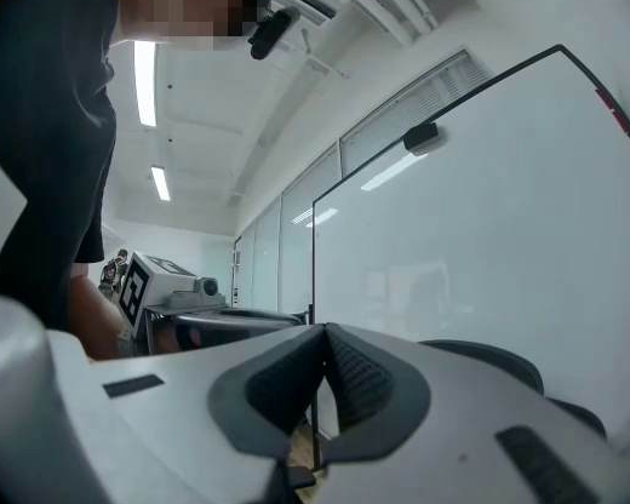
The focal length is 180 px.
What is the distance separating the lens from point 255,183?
3.36 m

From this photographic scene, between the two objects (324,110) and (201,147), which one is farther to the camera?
(201,147)

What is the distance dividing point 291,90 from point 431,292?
2.65 meters

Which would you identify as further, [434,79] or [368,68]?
[368,68]

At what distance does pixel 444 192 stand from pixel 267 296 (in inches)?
89.57

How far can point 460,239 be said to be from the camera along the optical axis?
0.37 metres

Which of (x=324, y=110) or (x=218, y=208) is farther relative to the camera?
(x=218, y=208)

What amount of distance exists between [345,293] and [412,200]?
42.5cm

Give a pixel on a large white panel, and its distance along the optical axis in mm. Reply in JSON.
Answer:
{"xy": [480, 241], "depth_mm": 333}

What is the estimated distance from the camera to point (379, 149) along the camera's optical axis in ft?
3.32

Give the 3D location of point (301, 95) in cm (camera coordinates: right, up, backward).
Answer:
(-20.4, 204.1, -189.6)

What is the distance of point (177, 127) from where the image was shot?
2.20 m

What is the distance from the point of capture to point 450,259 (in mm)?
397

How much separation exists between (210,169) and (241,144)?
3.548ft

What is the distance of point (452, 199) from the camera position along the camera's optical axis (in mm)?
389

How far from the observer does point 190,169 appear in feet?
10.48

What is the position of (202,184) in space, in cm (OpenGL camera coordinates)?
(-264.5, 152.3, -374.4)

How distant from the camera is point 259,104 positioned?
1965 millimetres
